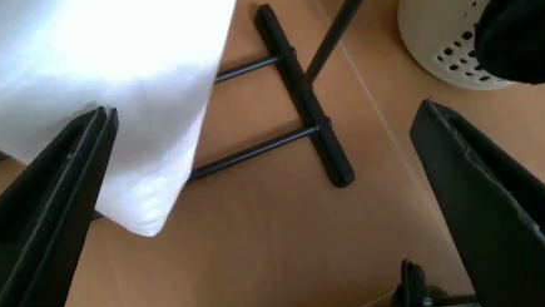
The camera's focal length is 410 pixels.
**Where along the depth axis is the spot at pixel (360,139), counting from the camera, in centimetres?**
82.4cm

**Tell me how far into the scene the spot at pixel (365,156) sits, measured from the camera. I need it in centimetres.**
81.6cm

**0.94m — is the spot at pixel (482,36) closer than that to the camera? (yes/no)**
yes

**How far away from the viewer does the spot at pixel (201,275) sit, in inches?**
27.8in

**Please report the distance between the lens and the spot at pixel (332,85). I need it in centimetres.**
85.0cm

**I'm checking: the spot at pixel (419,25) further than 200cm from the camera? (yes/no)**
no

